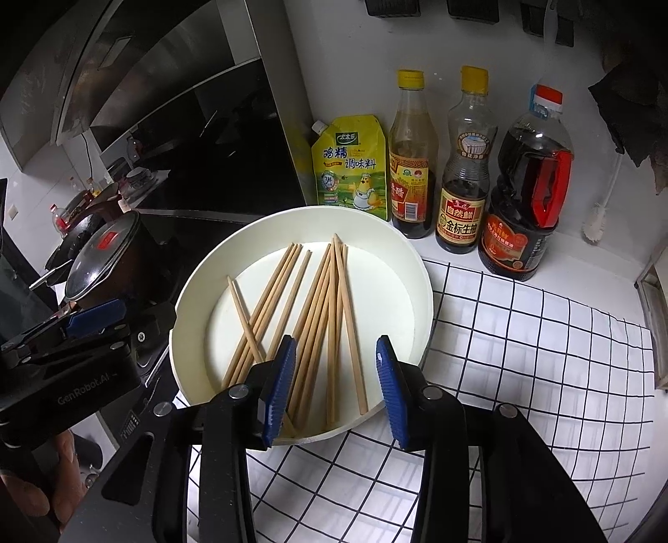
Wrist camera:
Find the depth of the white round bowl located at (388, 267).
Somewhere near 31.9 centimetres.
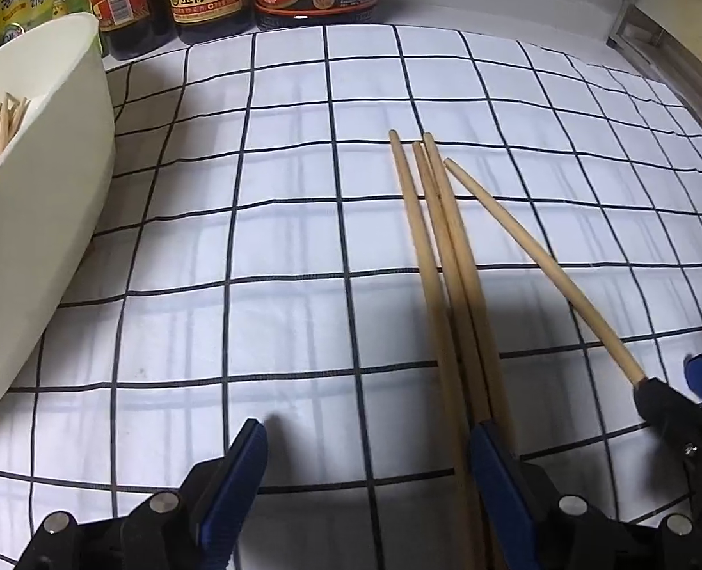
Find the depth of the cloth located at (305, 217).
Somewhere near 16.6 centimetres.
